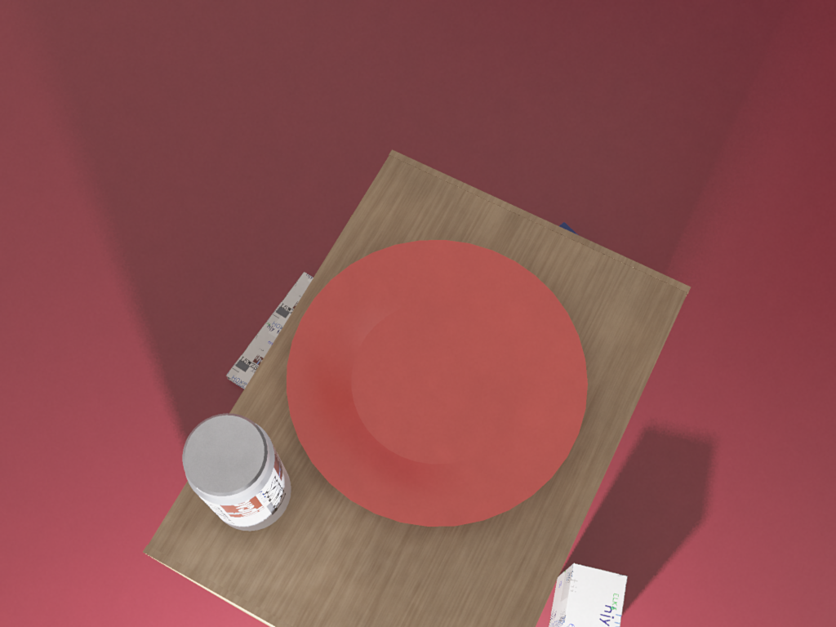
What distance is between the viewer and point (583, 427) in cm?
79.8

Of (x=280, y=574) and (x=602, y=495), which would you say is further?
(x=602, y=495)

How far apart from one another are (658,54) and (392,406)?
0.998 metres

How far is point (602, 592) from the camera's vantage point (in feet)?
3.666

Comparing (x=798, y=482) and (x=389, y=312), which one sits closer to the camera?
(x=389, y=312)

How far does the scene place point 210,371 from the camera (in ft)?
4.447

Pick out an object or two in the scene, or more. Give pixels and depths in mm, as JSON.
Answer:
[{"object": "jar", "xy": [237, 471], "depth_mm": 651}]

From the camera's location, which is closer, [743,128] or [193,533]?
[193,533]

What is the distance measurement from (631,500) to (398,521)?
0.626 m

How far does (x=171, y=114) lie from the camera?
1.512 metres

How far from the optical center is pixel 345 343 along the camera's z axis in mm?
815

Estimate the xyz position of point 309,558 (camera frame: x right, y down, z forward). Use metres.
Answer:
(-0.085, 0.190, 0.756)

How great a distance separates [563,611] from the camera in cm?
112.8

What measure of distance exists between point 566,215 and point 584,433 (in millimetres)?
706

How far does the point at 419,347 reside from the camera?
819mm

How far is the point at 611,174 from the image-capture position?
1.480 meters

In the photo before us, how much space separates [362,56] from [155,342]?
1.851 ft

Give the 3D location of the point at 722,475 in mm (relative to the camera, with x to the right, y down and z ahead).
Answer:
(410, 218, 1307)
